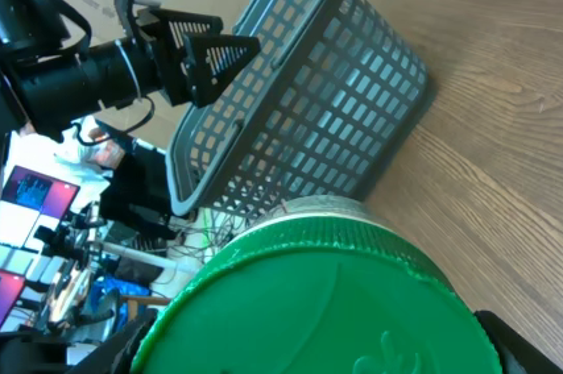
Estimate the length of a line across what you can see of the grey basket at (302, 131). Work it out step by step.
Actual span: about 35.4 cm
Edges: (238, 214), (370, 4)
Apparent span = sqrt((370 - 238)^2 + (214 - 4)^2) = 248 px
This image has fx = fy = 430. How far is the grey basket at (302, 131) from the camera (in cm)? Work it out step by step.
Distance = focal length * actual span / apparent span = 430 * 35.4 / 248 = 61.4 cm
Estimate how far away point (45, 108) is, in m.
0.364
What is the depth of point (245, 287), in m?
0.068
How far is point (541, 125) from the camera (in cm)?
54.3
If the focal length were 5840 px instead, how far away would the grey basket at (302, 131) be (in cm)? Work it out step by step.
Distance = focal length * actual span / apparent span = 5840 * 35.4 / 248 = 833.6 cm
